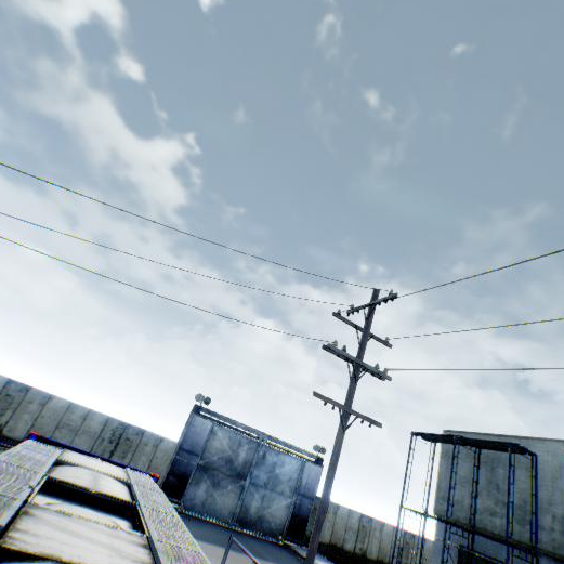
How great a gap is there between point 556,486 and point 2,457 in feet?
72.1

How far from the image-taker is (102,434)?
21.8 metres

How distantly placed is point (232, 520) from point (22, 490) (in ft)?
80.4

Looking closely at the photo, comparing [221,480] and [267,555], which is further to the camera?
[221,480]

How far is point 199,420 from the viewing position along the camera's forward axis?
80.3ft

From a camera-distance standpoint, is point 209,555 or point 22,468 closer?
point 22,468

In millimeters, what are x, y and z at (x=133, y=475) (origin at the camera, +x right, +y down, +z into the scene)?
(-3146, 4116, 7233)

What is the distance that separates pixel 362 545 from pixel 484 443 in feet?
52.7

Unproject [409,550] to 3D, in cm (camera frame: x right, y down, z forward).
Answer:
(1094, 2306, 2916)

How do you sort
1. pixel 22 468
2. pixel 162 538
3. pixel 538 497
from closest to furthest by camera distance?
pixel 162 538, pixel 22 468, pixel 538 497

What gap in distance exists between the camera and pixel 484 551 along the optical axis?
58.1ft

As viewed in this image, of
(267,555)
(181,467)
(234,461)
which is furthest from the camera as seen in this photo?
(234,461)

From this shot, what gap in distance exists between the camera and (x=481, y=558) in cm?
1784

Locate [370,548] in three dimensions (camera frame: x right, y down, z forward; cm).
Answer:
(721, 2171, 2767)

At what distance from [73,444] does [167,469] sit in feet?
19.7

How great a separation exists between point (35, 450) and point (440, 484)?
23.2m

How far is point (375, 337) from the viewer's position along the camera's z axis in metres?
10.8

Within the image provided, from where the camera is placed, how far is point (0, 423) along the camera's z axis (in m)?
19.8

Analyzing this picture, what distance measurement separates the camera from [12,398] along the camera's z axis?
801 inches

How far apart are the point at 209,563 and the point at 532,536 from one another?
2006 cm

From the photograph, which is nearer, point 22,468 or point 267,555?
point 22,468

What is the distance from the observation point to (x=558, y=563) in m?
15.1

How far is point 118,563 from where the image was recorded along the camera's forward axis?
2882 millimetres
